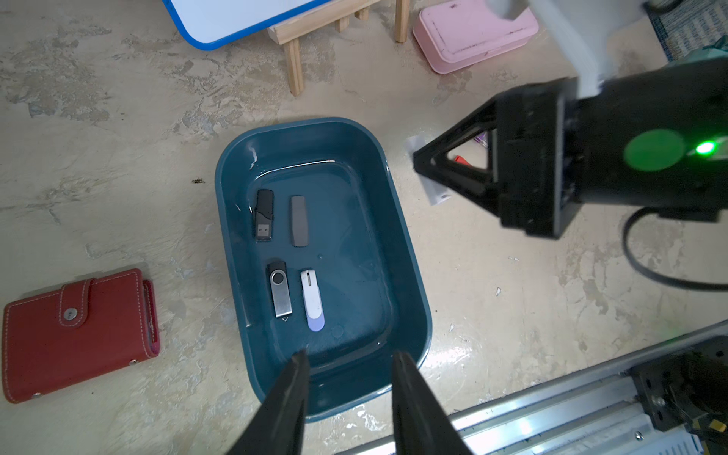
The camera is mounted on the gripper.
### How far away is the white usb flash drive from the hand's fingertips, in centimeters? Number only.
18.2

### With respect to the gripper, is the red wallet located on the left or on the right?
left

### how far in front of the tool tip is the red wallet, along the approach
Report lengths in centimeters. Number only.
9.4

